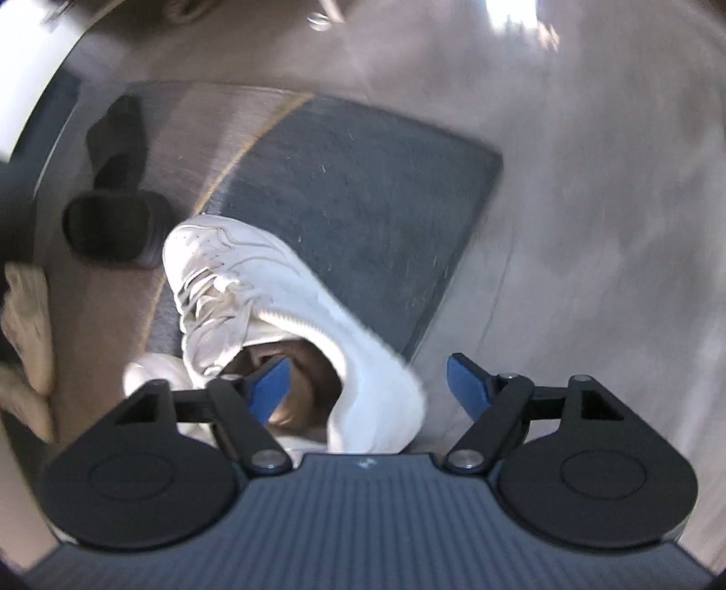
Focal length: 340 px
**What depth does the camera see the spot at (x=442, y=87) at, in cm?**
31.1

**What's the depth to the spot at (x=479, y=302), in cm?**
26.7

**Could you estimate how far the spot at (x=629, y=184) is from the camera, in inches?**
9.7

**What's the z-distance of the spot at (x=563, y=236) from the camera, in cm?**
25.7

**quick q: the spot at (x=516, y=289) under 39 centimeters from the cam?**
Yes.

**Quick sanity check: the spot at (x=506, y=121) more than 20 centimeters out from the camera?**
Yes.

